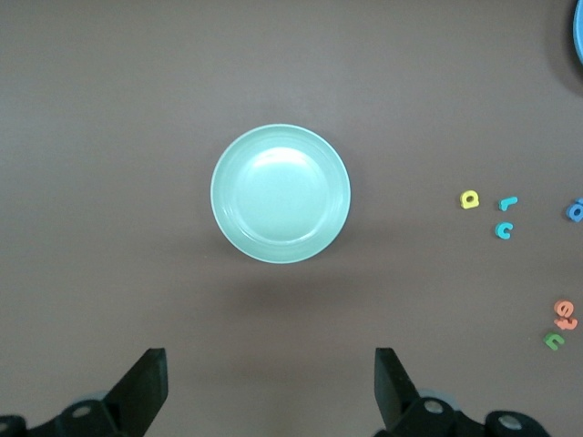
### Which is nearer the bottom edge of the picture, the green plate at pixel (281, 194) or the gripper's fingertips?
the gripper's fingertips

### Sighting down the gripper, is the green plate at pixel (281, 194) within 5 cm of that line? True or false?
false

